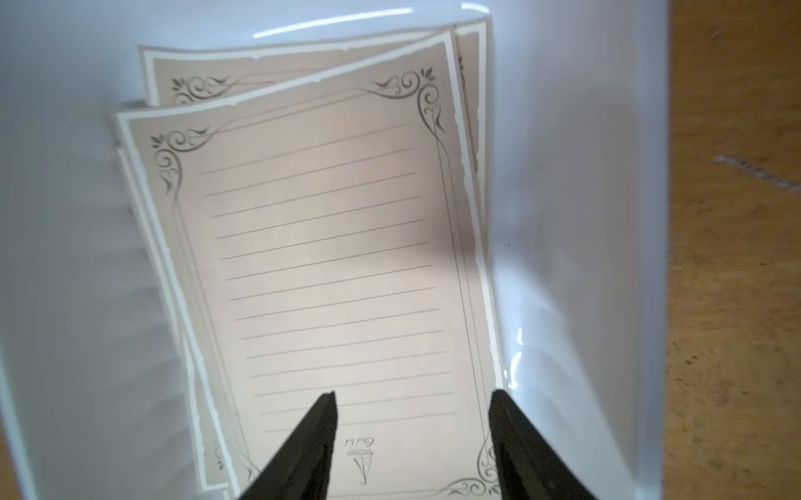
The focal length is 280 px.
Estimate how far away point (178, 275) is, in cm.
16.0
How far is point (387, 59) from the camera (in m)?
0.141
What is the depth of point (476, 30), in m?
0.133
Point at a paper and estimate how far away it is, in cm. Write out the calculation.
Location: (318, 221)
Endpoints: (190, 326), (482, 254)
Size in pixels = √((482 - 190)² + (326 - 254)²) = 301 px
Actual size ≈ 17.5 cm
Distance from the camera = focal length · actual size / size in pixels = 280 · 17.5 / 301 = 16.3 cm
